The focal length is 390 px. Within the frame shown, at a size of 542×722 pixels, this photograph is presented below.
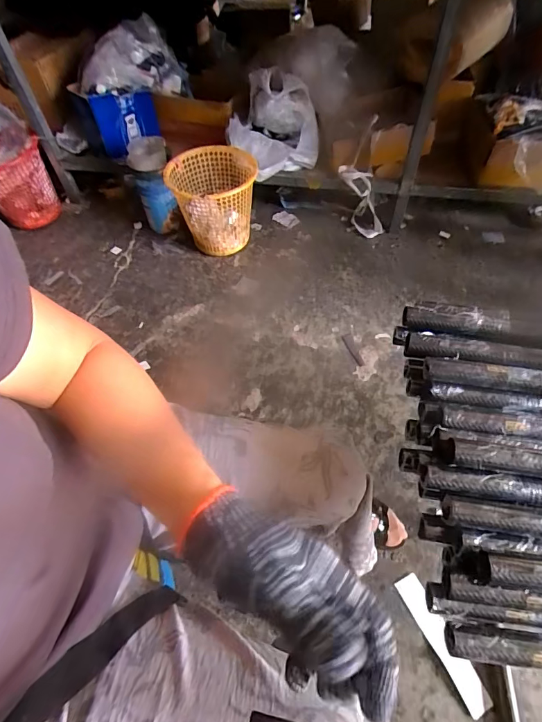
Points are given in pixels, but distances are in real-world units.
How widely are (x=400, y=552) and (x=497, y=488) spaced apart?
579mm

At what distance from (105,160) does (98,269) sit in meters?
0.413

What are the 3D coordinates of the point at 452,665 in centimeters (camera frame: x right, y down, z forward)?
(32.2, 54.1, 68.6)

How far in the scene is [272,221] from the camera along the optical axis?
1.428m

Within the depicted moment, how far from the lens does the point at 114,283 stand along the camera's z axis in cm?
126.5

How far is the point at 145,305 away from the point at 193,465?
1011 mm

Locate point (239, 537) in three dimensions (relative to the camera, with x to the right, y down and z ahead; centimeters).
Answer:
(-1.9, 10.7, 23.4)

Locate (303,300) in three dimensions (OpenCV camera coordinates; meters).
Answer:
(0.103, -0.190, 1.210)

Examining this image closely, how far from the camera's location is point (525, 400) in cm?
37.1

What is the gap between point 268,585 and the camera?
0.690ft

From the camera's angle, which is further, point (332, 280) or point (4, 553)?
point (332, 280)

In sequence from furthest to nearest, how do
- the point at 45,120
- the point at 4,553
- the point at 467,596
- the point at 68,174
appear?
the point at 68,174, the point at 45,120, the point at 467,596, the point at 4,553

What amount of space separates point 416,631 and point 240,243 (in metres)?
1.157

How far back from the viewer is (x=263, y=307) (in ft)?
3.885

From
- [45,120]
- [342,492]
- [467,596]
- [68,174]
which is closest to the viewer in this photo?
[467,596]

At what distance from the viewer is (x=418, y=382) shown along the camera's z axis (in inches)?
16.06

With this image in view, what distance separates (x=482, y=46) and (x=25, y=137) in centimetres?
156.3

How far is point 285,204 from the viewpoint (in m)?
1.484

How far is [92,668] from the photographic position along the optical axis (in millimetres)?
335

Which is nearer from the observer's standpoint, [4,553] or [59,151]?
[4,553]

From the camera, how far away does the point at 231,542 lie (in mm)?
231

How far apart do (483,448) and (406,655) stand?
0.623 meters

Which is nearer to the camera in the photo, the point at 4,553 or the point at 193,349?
the point at 4,553
